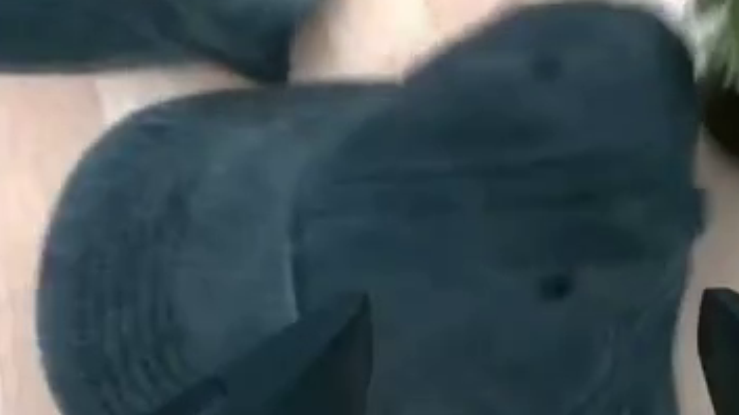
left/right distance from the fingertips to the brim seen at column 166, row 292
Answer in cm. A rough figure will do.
Compared with the fingertips, the brim seen at column 166, row 292 sits off to the side by 10 centimetres to the left.
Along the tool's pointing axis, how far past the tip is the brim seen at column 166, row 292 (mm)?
The forward offset of the brim seen at column 166, row 292 from the gripper's fingertips along the gripper's pointing direction is 80 millimetres.
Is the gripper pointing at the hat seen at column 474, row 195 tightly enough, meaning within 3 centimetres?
yes
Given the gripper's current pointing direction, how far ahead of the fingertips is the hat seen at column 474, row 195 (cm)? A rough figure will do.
The approach depth from the fingertips to the hat seen at column 474, row 195 is about 8 centimetres.
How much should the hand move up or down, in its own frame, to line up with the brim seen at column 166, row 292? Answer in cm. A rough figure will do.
The up/down offset of the brim seen at column 166, row 292 from the tool axis, in gripper coordinates, is 4 centimetres down.
